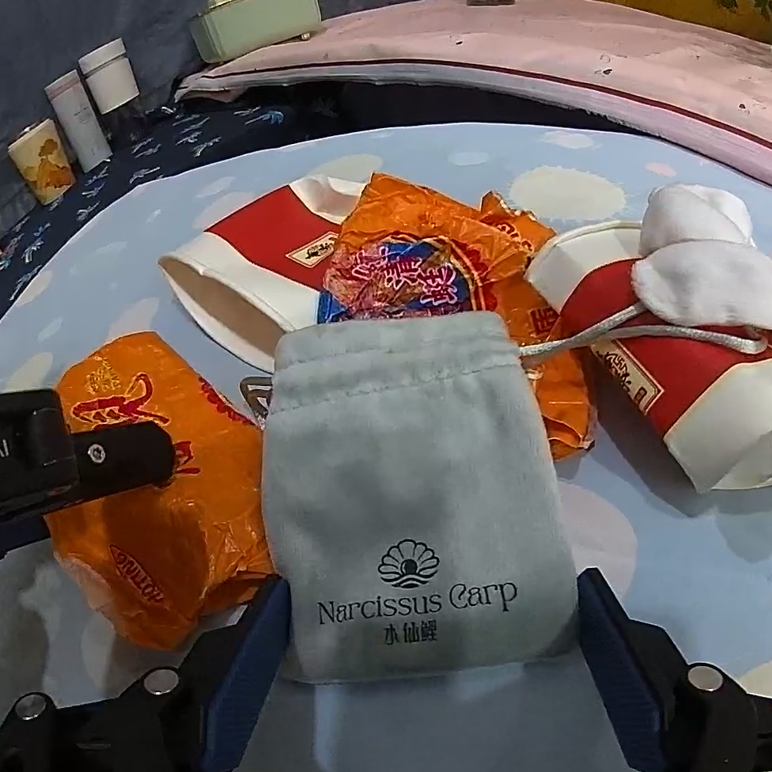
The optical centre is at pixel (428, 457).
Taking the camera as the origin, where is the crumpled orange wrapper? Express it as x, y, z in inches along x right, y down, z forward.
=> [-0.1, -2.6, 6.1]
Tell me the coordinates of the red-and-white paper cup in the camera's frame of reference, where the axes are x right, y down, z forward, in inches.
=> [-2.6, -2.5, 6.1]
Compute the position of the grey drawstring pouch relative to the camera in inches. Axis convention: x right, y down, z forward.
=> [-0.2, 0.2, 4.5]
